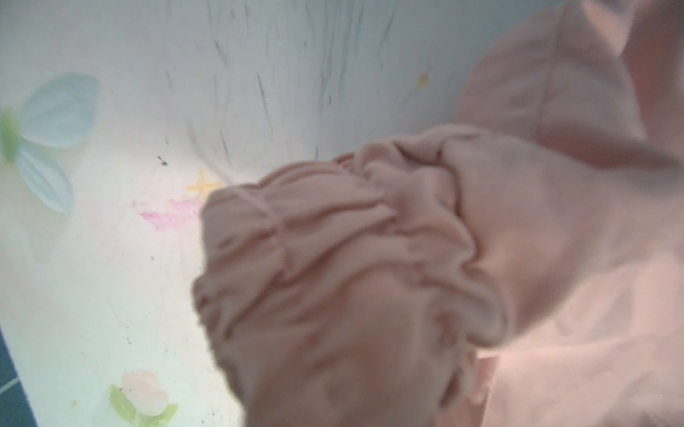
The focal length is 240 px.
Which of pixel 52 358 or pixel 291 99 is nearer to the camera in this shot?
pixel 291 99

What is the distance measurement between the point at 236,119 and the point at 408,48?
0.098 metres

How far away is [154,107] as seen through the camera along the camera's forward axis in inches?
5.44

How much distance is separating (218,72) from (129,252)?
12.7 centimetres

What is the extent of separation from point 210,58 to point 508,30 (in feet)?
0.492

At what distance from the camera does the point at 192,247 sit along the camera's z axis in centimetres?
16.0

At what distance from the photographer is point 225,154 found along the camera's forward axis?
14.2 cm

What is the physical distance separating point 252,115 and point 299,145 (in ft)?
0.100

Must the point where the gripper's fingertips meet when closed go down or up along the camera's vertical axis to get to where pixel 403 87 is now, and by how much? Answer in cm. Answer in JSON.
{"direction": "up", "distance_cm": 12.1}

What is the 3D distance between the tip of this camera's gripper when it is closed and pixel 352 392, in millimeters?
17

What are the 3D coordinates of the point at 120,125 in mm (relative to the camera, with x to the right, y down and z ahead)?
(-127, -59, 142)

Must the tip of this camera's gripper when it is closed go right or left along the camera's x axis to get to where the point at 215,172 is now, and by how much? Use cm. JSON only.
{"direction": "left", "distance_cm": 7.1}

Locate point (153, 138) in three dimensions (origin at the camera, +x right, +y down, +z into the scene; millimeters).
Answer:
(-108, -51, 143)

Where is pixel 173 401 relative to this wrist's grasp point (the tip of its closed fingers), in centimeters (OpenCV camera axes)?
(-13.2, 8.2, 10.4)

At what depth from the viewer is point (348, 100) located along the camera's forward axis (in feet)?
0.423

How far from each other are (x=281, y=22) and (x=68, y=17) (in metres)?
0.116

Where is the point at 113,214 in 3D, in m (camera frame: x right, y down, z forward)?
(-0.145, -0.010, 0.158)

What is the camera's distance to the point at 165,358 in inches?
7.37

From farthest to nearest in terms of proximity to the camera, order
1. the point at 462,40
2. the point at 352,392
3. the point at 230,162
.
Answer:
the point at 230,162 > the point at 462,40 > the point at 352,392

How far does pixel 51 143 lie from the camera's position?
0.148 metres

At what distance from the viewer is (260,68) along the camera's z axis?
0.128 meters

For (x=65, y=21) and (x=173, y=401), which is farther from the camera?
(x=173, y=401)

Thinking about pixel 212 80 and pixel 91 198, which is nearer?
pixel 212 80

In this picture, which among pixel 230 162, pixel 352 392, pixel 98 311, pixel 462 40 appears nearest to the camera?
pixel 352 392

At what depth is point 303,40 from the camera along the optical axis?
0.405 feet

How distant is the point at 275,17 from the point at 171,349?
21.9 cm

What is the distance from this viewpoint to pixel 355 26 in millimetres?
120
